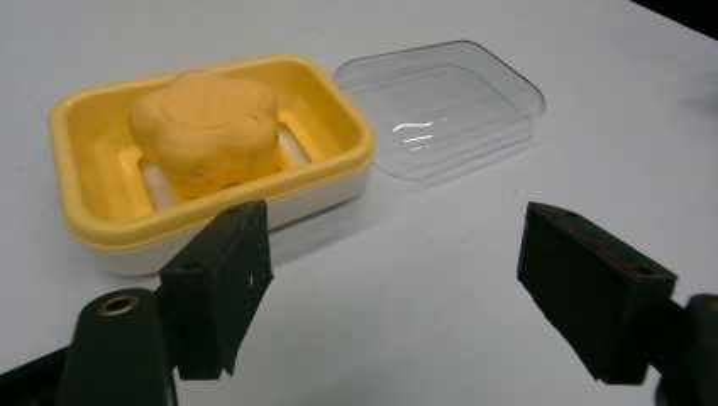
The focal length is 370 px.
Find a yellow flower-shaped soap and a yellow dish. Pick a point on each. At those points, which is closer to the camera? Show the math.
Yellow flower-shaped soap: at (202, 122), depth ~ 15.0 cm
Yellow dish: at (126, 227), depth ~ 12.7 cm
Comparison: 12.7 < 15.0
Closer to the camera: yellow dish
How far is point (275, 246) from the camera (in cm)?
17.0
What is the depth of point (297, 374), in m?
0.14
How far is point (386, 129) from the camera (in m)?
0.23
